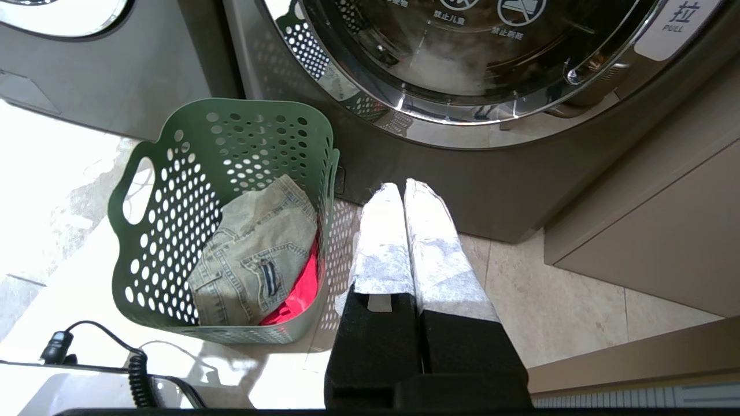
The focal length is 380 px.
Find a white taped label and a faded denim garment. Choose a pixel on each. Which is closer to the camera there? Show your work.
White taped label: at (682, 25), depth ≈ 40.4 cm
Faded denim garment: at (243, 278), depth ≈ 64.1 cm
Compare the depths: 40.4 < 64.1
Answer: white taped label
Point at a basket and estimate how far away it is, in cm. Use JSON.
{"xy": [235, 142], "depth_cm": 71.1}
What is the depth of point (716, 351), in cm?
31.5
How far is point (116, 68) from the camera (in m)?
0.728
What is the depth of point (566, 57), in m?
0.480
